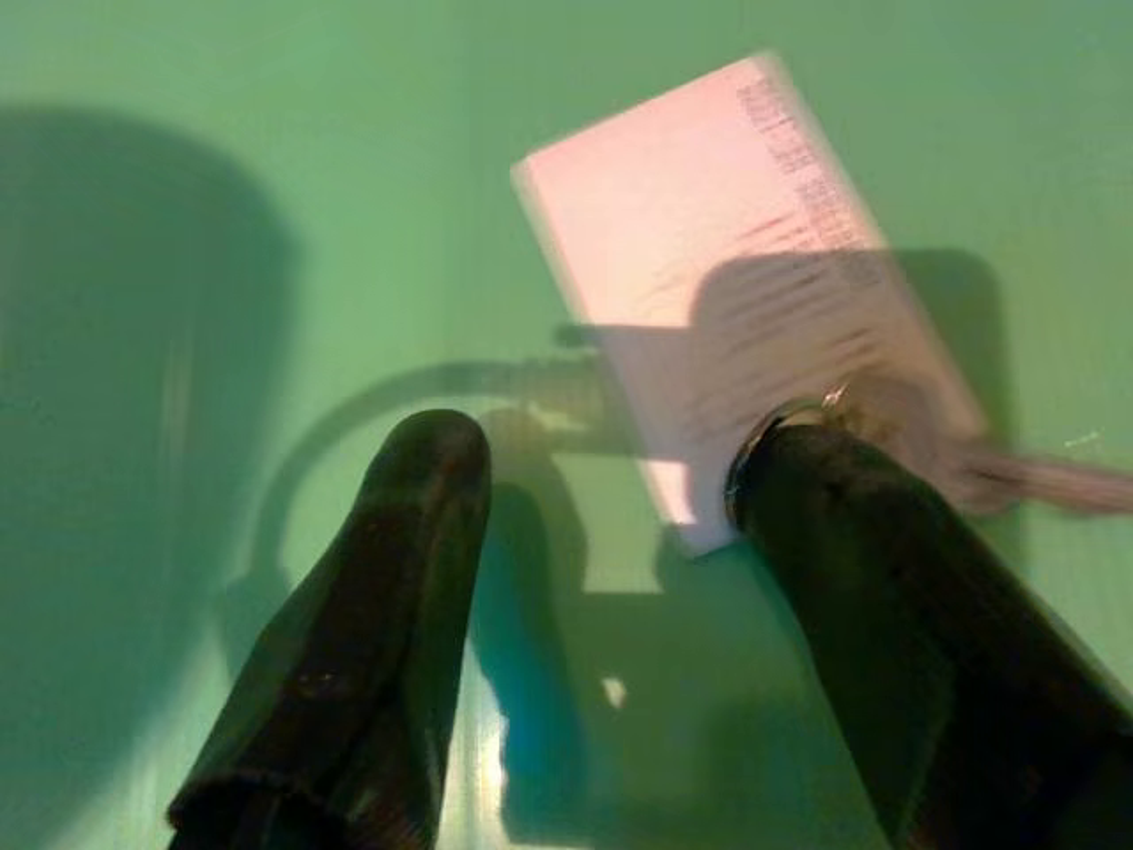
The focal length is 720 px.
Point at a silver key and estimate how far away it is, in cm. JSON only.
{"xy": [891, 411], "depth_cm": 11.3}
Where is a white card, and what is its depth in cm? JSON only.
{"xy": [710, 238], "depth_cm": 12.3}
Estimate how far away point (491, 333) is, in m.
0.13
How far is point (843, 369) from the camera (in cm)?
11.5
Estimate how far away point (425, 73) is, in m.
0.14
